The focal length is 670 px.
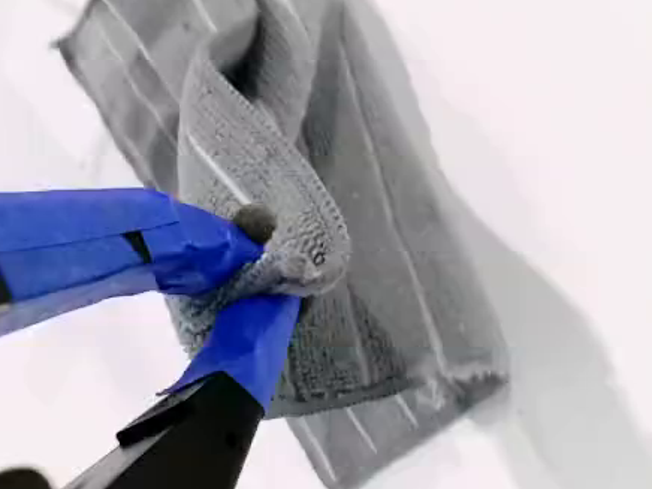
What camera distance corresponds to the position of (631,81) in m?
0.220

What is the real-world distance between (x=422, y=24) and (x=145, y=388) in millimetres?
239

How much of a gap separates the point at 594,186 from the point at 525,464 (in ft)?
0.339

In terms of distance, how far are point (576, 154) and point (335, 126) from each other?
8.8cm

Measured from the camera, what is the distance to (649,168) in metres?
0.219

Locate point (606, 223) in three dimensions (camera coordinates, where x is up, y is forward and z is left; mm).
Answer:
(7, 227, -95)

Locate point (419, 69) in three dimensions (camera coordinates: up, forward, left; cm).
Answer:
(6.9, 26.3, -3.7)

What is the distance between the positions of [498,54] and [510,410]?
0.431ft

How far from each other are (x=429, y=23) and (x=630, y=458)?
17.2cm

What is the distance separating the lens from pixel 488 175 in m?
0.249

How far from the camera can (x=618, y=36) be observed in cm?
22.2

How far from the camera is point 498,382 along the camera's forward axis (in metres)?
0.252

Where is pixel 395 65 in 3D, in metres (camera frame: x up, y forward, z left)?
(0.072, 0.267, -0.028)

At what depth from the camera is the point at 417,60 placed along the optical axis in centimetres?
26.2

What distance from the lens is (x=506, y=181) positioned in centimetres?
24.5

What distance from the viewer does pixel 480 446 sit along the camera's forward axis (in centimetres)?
26.0

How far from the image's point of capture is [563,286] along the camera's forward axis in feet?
0.778

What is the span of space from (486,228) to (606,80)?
0.216 ft
